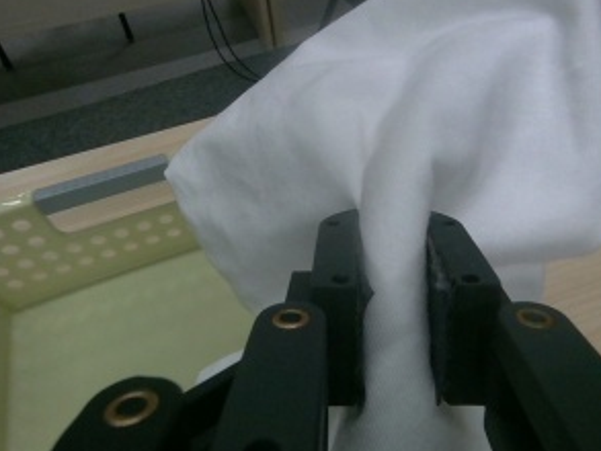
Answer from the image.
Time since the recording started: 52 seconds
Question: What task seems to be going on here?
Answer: The gripper seems to be moving a white cloth into or out of a basket.

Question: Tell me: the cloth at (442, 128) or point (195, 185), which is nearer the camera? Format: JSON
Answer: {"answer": "cloth at (442, 128)"}

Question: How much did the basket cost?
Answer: Can't tell from the photo.

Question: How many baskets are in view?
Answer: There is one basket in view.

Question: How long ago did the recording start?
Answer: The recording started 52 seconds ago.

